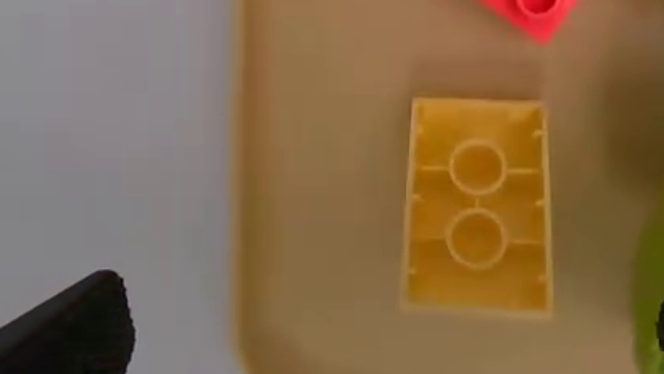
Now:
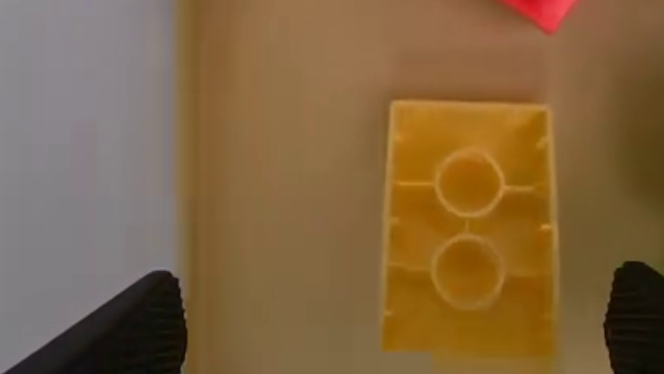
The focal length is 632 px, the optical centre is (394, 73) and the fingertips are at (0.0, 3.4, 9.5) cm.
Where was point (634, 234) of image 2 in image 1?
[617, 210]
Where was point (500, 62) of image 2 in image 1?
[502, 67]
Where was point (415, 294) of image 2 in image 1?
[433, 257]
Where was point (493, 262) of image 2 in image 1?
[497, 231]
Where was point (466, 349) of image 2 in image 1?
[475, 300]
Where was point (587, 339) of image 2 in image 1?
[577, 300]
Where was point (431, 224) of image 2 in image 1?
[446, 201]
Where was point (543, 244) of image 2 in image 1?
[538, 216]
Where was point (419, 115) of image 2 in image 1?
[436, 111]
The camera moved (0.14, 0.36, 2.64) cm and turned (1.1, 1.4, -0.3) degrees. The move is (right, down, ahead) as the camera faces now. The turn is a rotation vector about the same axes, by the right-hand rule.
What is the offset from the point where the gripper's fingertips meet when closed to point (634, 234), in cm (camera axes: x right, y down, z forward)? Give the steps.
Same point in image 1: (617, 210)
Lens distortion: small
With the camera's turn undone = (617, 210) rotated by (-1.1, -1.4, 0.3) degrees = (600, 223)
Disparity in x = 600 - 634 = -34 px
Pixels from centre = 600 - 394 = 206 px
Depth = (focal length * move right - pixels from centre * move ahead) / disparity = (632 * 0.14 - 206 * 2.64) / (-34) = (88.48 - 543.84) / (-34) = -455.36 / (-34) = 13.4 cm
Right of the camera = (x - centre x) * depth / focal length = (634 - 394) * 13.4 / 632 = 5.1 cm
Down from the camera = (y - centre y) * depth / focal length = (234 - 73) * 13.4 / 632 = 3.4 cm
Offset = (right, down, depth) - fingertips = (5.1, 3.4, 13.4) - (0.0, 3.4, 9.5) = (5.1, 0.0, 3.9) cm
Is that point where the fingertips would close? no
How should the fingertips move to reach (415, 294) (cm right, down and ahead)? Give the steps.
Same point in image 1: (433, 257)
Lens distortion: small
With the camera's turn undone = (433, 257) rotated by (-1.1, -1.4, 0.3) degrees = (417, 270)
Disparity in y = 270 - 294 = -24 px
Pixels from centre = 270 - 73 = 197 px
Depth = (focal length * move down - pixels from centre * move ahead) / disparity = (632 * 0.36 - 197 * 2.64) / (-24) = (227.52 - 520.08) / (-24) = -292.56 / (-24) = 12.2 cm
Right of the camera = (x - centre x) * depth / focal length = (415 - 394) * 12.2 / 632 = 0.4 cm
Down from the camera = (y - centre y) * depth / focal length = (294 - 73) * 12.2 / 632 = 4.3 cm
Offset = (right, down, depth) - fingertips = (0.4, 4.3, 12.2) - (0.0, 3.4, 9.5) = (0.4, 0.9, 2.7) cm
Is that point where the fingertips would close? no
